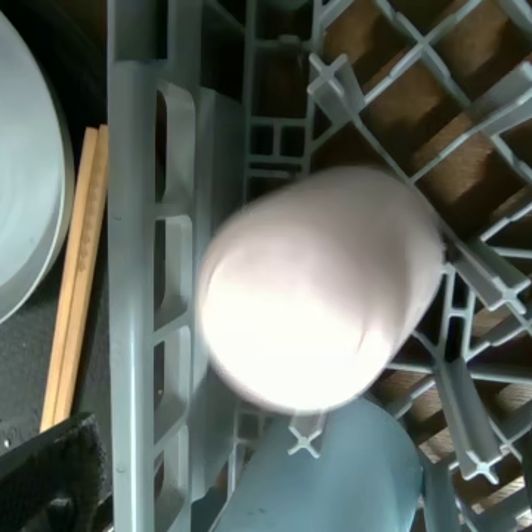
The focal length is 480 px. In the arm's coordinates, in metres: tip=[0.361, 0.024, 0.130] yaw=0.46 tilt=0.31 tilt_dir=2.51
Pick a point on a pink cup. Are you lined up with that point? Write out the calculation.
Pink cup: pixel (318, 287)
Going straight down, the gripper lands at: (323, 380)
Error right in the image: about -0.001 m
Error up in the image: about 0.024 m
Image right, in the arm's axes = (cos(yaw), sin(yaw)) = (cos(0.46), sin(0.46)) = (0.896, 0.444)
Image up, in the arm's axes = (-sin(yaw), cos(yaw)) = (-0.444, 0.896)
Move = error right * image right + error up * image up = -0.001 * (0.896, 0.444) + 0.024 * (-0.444, 0.896) = (-0.012, 0.021) m
New position = tip + move = (0.361, 0.024) + (-0.012, 0.021) = (0.349, 0.045) m
Distance to move = sqrt((-0.012)^2 + 0.021^2) = 0.024 m
Lined up (within 0.02 m)? 0.024 >= 0.02, so no
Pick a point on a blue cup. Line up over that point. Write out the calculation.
Blue cup: pixel (342, 472)
Going straight down, the gripper lands at: (323, 380)
Error right in the image: about 0.002 m
Error up in the image: about -0.049 m
Image right, in the arm's axes = (cos(yaw), sin(yaw)) = (cos(0.46), sin(0.46)) = (0.896, 0.444)
Image up, in the arm's axes = (-sin(yaw), cos(yaw)) = (-0.444, 0.896)
Move = error right * image right + error up * image up = 0.002 * (0.896, 0.444) + (-0.049) * (-0.444, 0.896) = (0.024, -0.043) m
New position = tip + move = (0.361, 0.024) + (0.024, -0.043) = (0.385, -0.019) m
Distance to move = sqrt(0.024^2 + (-0.043)^2) = 0.049 m
Lined up before the move (within 0.02 m)? 0.049 >= 0.02, so no
